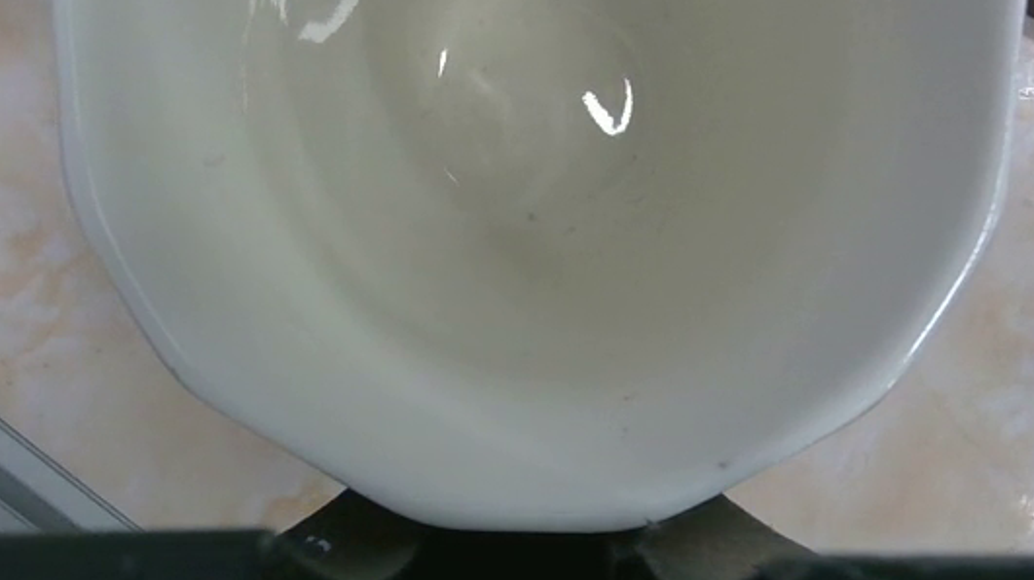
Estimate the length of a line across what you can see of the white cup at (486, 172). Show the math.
Real size ≈ 8.3 cm
Endpoints: (67, 172), (1001, 172)
Size in pixels = 1001 - 67 = 934 px
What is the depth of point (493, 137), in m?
0.115
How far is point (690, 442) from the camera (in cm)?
8.2
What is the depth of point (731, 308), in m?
0.089
